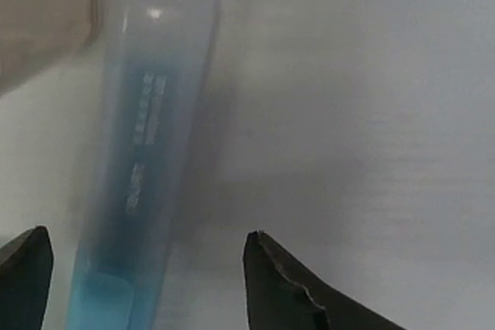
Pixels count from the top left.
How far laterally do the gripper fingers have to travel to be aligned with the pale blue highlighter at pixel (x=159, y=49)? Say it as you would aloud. Right: three millimetres
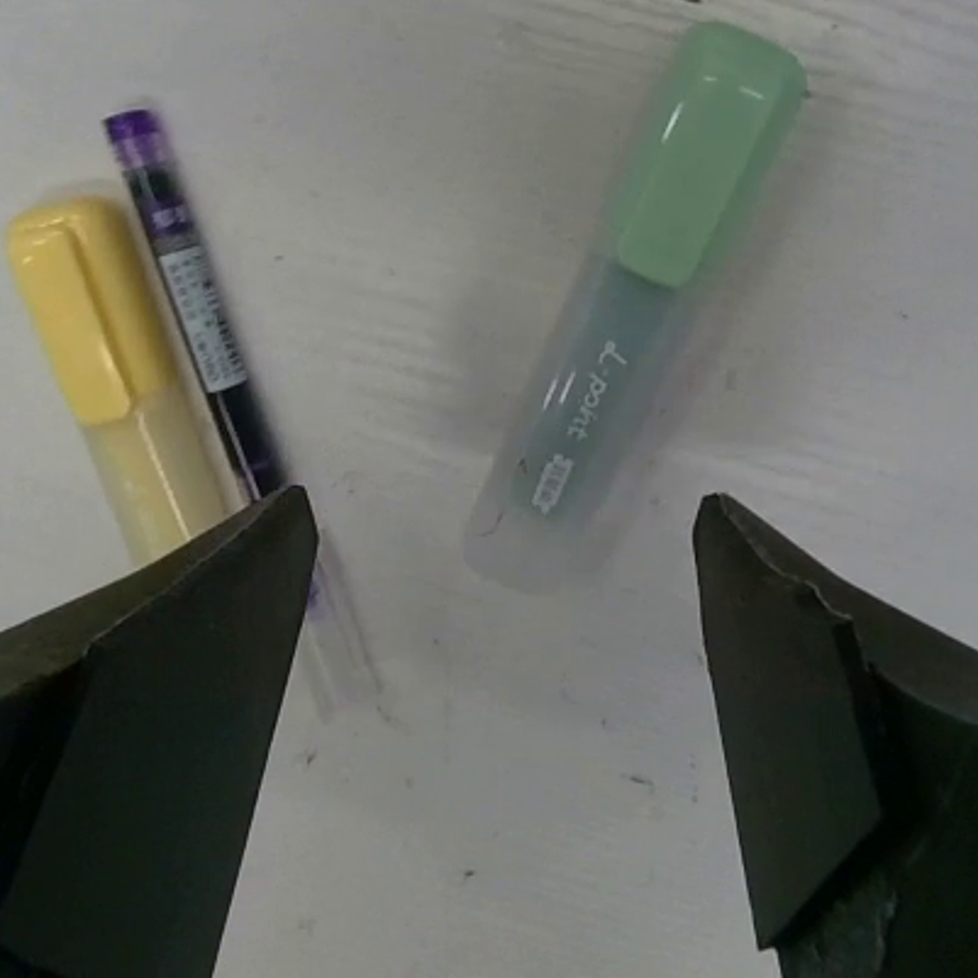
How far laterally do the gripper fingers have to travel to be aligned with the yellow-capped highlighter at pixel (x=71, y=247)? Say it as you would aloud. Left: eighty-six millimetres
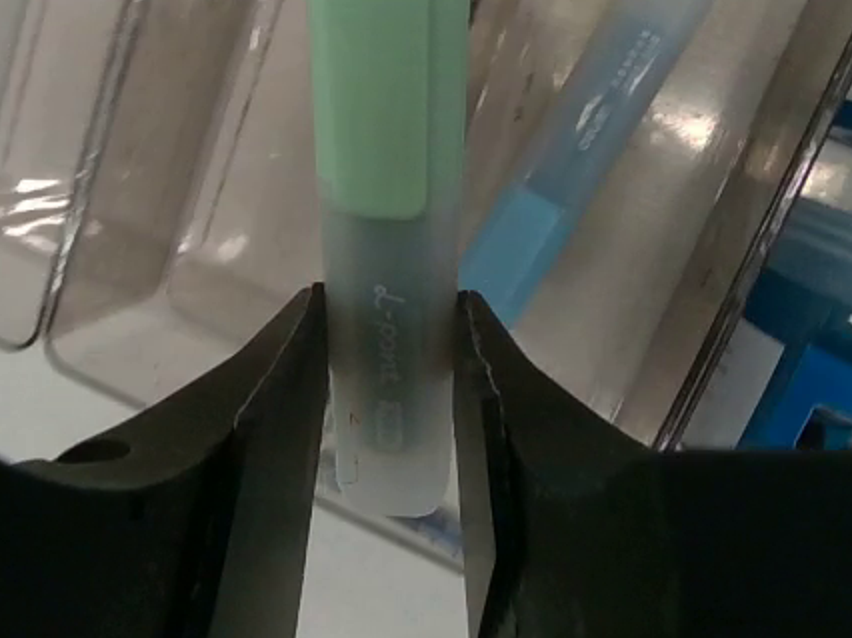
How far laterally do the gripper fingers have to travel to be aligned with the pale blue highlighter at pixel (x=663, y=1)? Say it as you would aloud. Right: seventy-two millimetres
